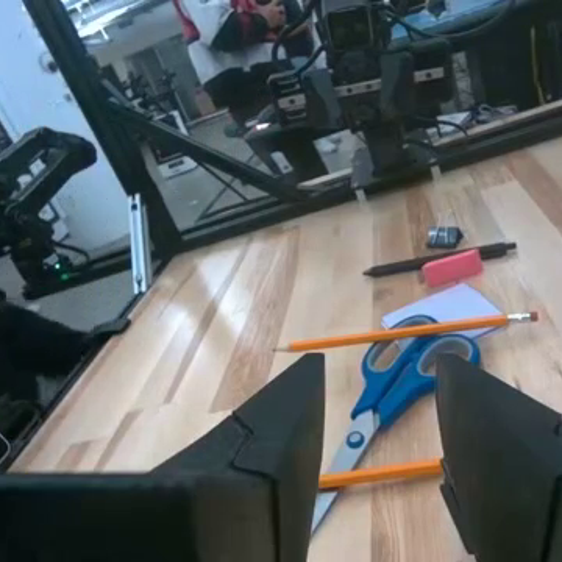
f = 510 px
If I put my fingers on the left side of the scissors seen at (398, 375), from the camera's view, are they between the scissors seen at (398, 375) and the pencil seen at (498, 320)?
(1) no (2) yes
(1)

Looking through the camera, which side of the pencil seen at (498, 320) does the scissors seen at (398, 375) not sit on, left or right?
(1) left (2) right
(2)

